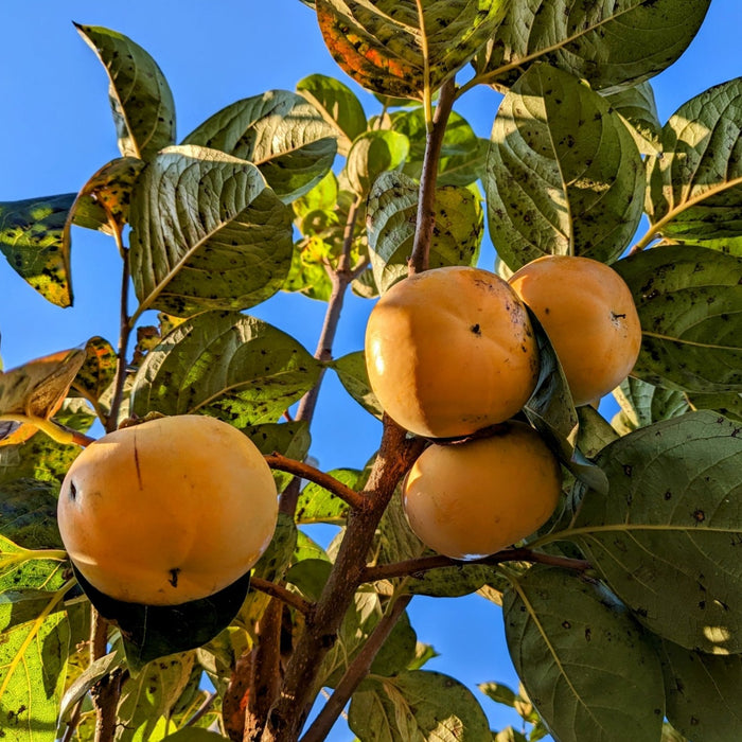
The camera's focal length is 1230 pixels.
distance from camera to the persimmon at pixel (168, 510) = 16.1 inches
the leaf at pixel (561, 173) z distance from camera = 20.9 inches
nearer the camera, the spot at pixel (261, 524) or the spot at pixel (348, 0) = the spot at pixel (261, 524)
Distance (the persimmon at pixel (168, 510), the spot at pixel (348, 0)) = 9.0 inches
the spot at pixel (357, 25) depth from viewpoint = 20.2 inches
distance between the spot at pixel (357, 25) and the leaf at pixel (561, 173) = 4.2 inches
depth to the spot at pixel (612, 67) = 21.0 inches
